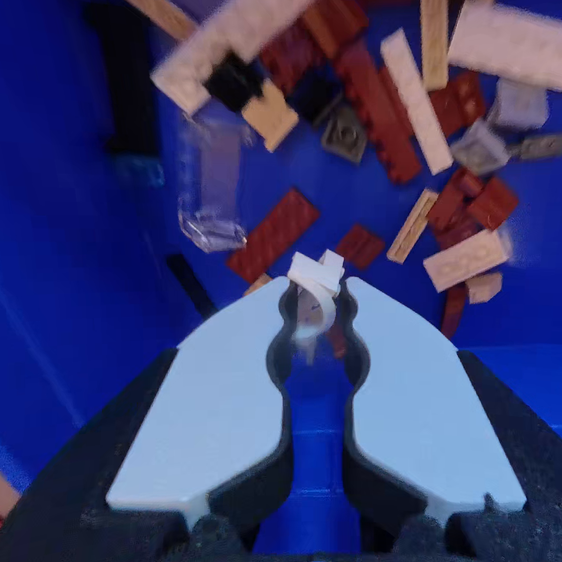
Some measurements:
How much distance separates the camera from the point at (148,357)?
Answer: Around 18.8 cm.
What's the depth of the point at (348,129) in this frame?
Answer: Depth: 15.4 cm.
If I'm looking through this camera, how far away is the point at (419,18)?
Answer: Looks like 13.8 cm.
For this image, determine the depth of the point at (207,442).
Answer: Depth: 7.2 cm.
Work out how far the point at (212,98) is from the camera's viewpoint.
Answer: I'd say 16.0 cm.
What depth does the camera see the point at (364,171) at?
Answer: Looks like 16.5 cm.
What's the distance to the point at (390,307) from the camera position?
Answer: Maybe 10.7 cm.
